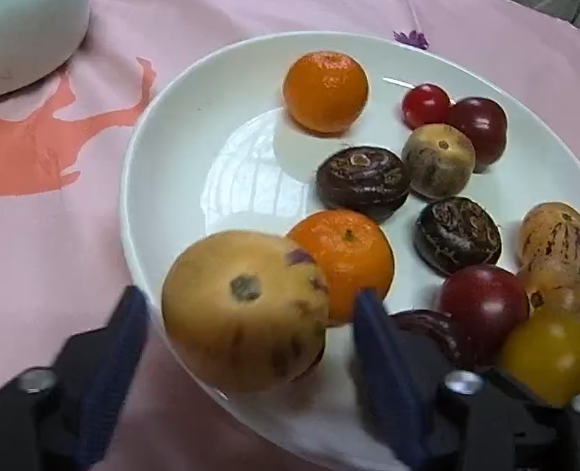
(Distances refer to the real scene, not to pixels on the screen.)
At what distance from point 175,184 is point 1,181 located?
0.09 meters

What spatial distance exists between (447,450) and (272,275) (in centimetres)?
6.0

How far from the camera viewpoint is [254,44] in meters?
0.24

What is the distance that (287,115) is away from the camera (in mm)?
246

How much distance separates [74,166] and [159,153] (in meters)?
0.05

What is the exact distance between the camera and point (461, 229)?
0.19 m

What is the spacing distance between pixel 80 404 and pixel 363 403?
0.11 m

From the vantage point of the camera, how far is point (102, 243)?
18.0 cm

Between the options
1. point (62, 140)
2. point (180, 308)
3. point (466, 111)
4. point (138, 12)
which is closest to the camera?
point (180, 308)

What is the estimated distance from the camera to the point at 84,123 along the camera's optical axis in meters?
0.22

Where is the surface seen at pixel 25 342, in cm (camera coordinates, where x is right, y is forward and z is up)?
(-10.1, 15.0, -4.5)

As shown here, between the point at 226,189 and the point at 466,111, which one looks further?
the point at 466,111

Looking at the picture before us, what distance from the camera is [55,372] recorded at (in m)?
0.08

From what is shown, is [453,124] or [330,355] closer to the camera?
[330,355]

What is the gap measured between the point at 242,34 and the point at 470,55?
0.19 metres

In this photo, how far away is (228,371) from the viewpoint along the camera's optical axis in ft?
0.36

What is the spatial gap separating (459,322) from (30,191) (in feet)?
0.64

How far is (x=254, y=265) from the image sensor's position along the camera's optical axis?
11.3cm

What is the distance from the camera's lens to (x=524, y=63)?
35.0 cm

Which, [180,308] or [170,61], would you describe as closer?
[180,308]

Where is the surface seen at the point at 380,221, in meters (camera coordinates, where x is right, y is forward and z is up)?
(0.043, 0.211, 0.006)

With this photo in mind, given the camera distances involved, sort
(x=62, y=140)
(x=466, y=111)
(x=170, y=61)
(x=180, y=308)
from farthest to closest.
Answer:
(x=170, y=61), (x=466, y=111), (x=62, y=140), (x=180, y=308)

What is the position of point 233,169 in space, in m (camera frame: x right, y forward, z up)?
(-0.027, 0.217, 0.032)
